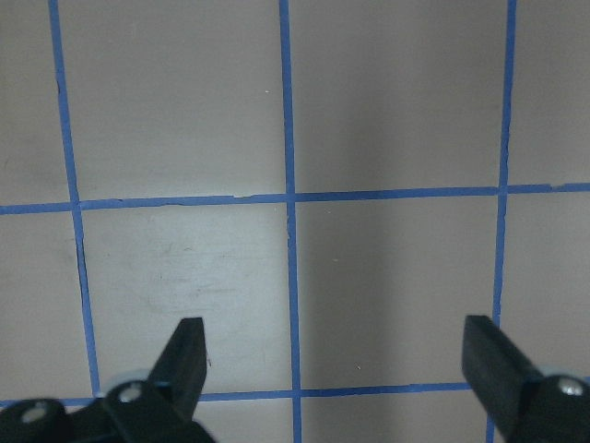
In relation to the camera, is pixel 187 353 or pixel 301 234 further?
pixel 301 234

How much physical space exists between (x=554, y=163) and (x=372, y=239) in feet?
0.74

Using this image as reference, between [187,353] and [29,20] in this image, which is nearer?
[187,353]

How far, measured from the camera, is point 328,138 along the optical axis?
478 mm

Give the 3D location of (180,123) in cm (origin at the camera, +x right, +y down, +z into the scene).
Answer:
(-13.0, -11.1, 47.3)

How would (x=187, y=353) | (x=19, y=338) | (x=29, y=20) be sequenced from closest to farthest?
(x=187, y=353), (x=29, y=20), (x=19, y=338)

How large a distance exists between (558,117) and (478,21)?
140 millimetres

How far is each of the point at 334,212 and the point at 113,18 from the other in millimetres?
319

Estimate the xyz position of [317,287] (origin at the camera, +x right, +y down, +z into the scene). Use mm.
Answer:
(23, 74, 494)

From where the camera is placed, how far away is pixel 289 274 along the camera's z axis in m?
0.49

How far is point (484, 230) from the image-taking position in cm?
49.2

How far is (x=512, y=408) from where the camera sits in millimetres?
106

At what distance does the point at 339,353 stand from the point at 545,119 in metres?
0.35

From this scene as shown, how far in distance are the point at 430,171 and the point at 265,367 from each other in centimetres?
29.6

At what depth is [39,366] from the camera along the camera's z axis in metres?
0.50

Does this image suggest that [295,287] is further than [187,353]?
Yes

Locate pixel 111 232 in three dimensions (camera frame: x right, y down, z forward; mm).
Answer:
(-211, 10, 483)

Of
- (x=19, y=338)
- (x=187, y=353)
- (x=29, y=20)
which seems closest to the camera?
(x=187, y=353)

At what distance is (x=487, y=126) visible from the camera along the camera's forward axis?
0.48 meters

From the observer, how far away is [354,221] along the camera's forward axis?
488 millimetres

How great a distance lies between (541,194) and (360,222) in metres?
0.21

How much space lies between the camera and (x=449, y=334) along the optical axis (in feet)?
1.65

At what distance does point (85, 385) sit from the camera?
19.72 inches
